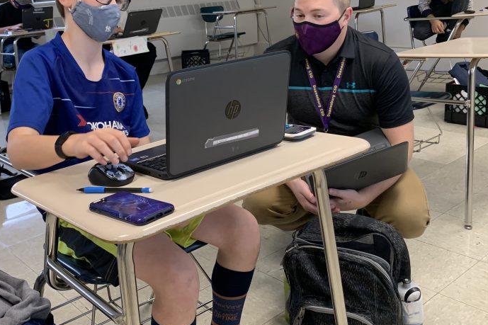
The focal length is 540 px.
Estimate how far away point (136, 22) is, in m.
4.10
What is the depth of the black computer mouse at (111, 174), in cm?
105.3
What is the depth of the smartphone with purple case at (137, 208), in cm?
89.7
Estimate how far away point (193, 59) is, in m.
6.59
